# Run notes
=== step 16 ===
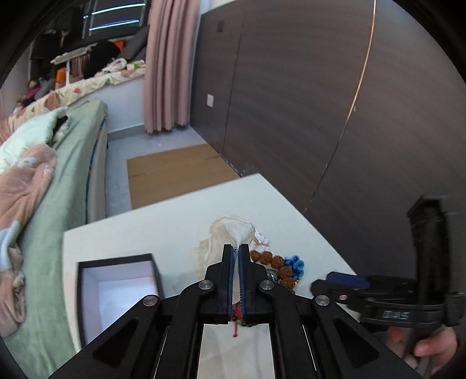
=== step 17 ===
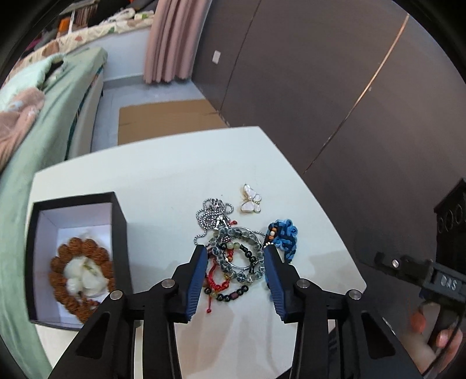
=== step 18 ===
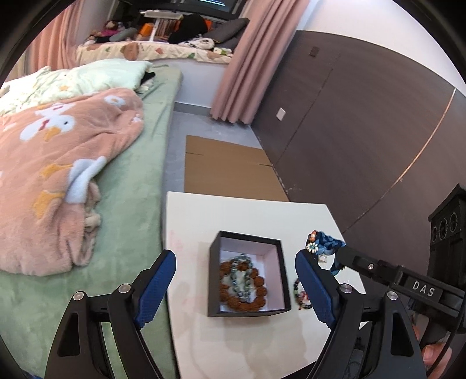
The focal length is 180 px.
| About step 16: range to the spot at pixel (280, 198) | 368 millimeters |
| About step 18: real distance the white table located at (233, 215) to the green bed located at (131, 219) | 197 millimeters |
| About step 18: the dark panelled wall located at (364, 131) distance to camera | 661 millimeters |
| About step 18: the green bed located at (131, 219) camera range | 275 millimeters |
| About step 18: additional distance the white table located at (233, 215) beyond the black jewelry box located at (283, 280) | 116 millimeters |
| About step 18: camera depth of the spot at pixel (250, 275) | 268 millimeters |
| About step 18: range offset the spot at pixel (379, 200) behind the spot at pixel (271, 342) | 383 millimeters |
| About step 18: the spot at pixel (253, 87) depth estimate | 1404 millimeters |
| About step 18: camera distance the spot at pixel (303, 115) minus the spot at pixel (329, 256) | 691 millimeters |
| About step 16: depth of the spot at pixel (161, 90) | 1190 millimeters |
